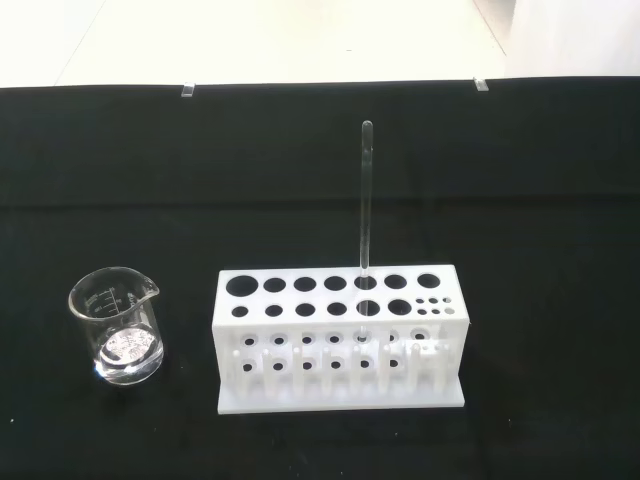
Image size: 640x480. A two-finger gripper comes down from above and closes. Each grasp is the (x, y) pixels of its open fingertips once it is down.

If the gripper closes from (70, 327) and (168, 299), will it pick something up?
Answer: Yes

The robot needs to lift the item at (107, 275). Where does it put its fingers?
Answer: [[69, 330], [167, 297]]

